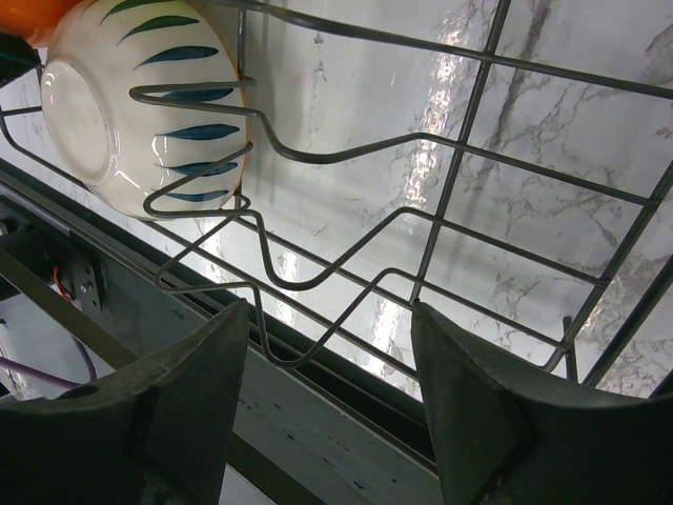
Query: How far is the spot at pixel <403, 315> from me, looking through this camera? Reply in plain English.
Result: The distance between the lens and the spot at pixel <403, 315> is 9 inches.
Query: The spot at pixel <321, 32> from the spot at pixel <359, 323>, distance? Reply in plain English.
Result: Between the spot at pixel <321, 32> and the spot at pixel <359, 323>, the distance is 6 inches.
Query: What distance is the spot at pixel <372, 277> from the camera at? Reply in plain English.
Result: From where the picture was taken, the spot at pixel <372, 277> is about 9 inches away.
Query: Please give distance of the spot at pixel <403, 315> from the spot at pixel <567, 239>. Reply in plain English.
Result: In the real scene, the spot at pixel <403, 315> and the spot at pixel <567, 239> are separated by 4 inches, point to point.
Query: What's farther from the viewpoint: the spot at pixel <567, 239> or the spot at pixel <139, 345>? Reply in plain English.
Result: Between the spot at pixel <567, 239> and the spot at pixel <139, 345>, the object deeper in the scene is the spot at pixel <139, 345>.
